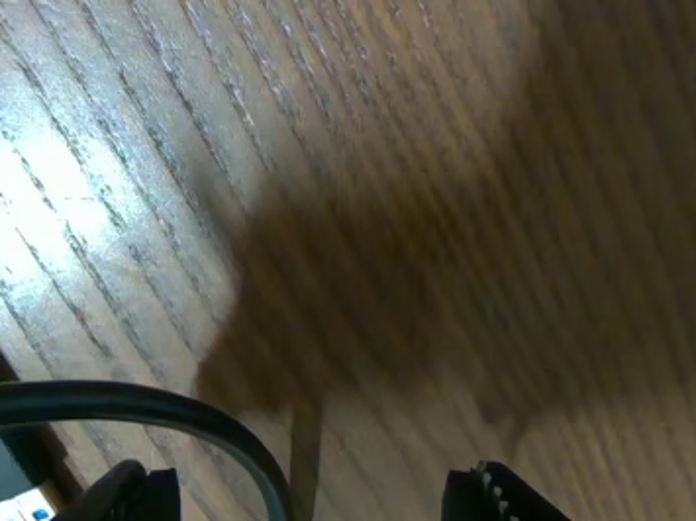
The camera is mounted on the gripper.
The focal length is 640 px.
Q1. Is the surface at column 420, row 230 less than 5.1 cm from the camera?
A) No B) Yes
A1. A

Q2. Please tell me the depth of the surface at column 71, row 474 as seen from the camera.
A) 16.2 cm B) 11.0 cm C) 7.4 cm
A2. B

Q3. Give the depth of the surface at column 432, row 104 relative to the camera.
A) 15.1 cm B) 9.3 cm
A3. B

